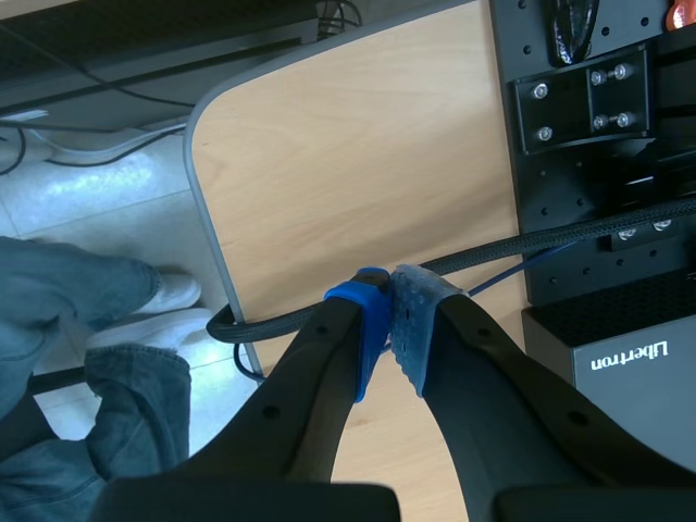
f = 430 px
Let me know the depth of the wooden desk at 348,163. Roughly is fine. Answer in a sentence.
Looking through the camera, the wooden desk at 348,163 is about 12 inches away.
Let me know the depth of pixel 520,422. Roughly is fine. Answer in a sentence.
Looking through the camera, pixel 520,422 is about 3 inches away.
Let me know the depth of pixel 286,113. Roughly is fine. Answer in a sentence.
Looking through the camera, pixel 286,113 is about 12 inches away.
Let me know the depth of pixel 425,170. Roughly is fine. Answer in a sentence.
Looking through the camera, pixel 425,170 is about 13 inches away.
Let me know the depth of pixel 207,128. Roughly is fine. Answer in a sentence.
Looking through the camera, pixel 207,128 is about 12 inches away.
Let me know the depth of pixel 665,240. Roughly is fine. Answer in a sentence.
Looking through the camera, pixel 665,240 is about 14 inches away.
